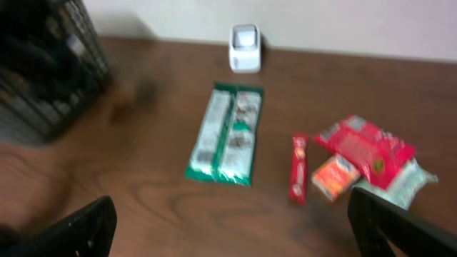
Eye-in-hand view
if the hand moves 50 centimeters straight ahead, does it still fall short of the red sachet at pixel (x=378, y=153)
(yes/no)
no
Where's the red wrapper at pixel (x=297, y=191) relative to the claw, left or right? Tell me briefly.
That's right.
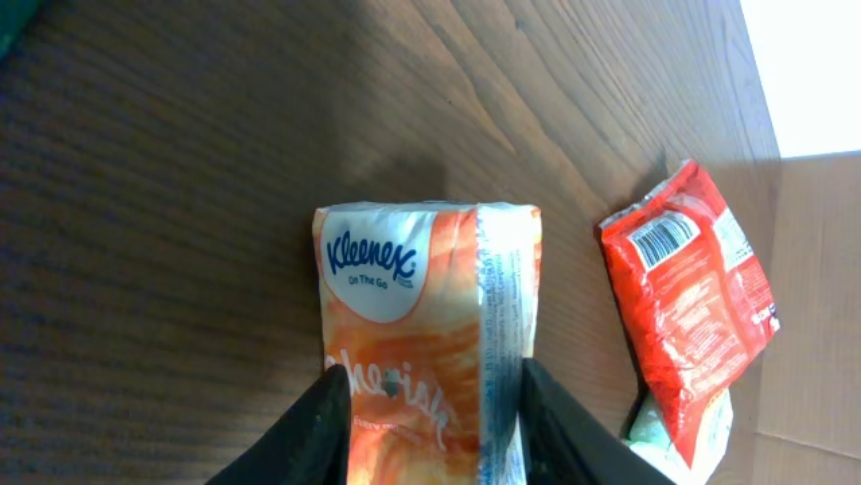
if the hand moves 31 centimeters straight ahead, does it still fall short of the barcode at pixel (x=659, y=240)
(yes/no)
no
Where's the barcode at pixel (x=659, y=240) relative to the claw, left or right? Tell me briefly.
That's right.
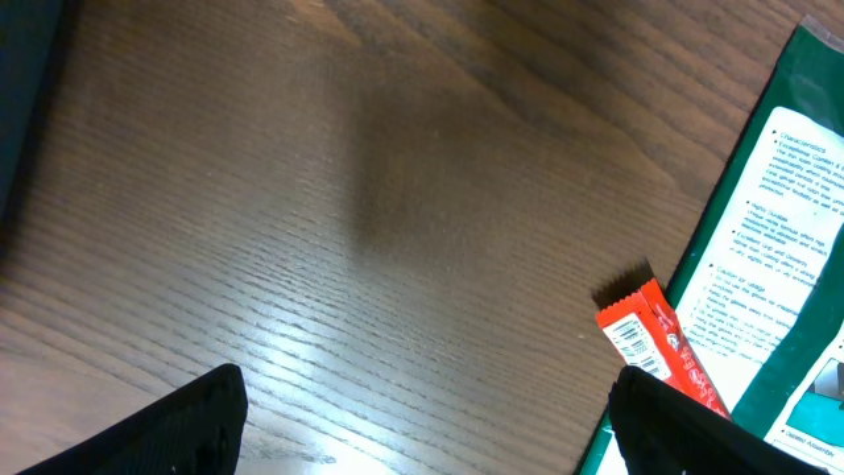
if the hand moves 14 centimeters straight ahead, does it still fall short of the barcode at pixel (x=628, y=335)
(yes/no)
no
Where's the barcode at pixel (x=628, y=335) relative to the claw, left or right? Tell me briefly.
That's right.
